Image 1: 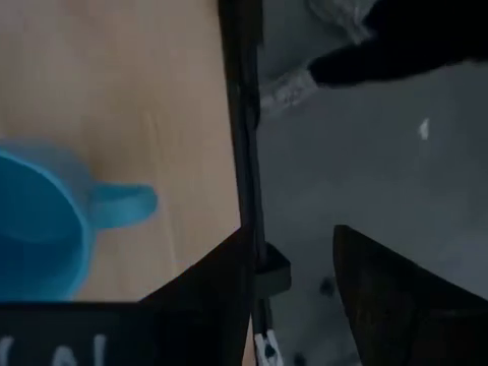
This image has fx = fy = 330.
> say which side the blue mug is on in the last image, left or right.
Left.
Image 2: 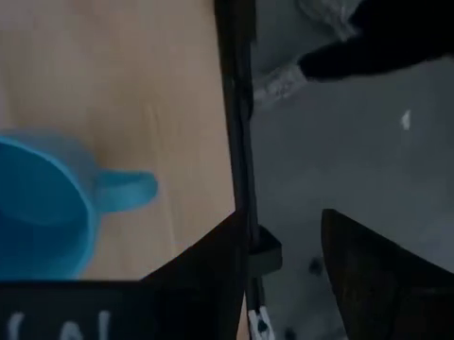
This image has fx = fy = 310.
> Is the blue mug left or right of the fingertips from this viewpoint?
Left.
